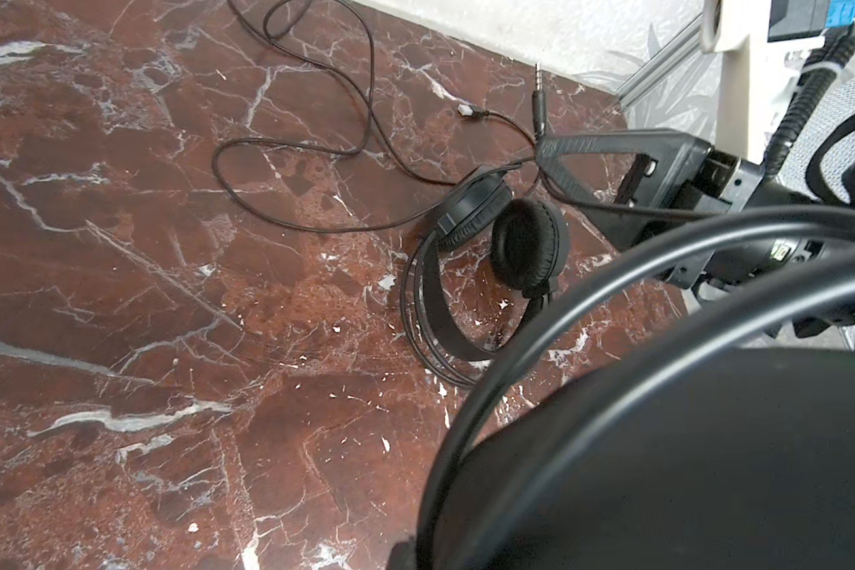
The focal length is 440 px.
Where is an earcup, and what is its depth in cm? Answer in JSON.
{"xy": [478, 220], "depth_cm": 45.0}
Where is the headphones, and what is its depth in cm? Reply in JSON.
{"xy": [530, 226], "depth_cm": 49.4}
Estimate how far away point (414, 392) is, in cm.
45.2
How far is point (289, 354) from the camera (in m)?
0.402
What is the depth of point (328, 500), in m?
0.380
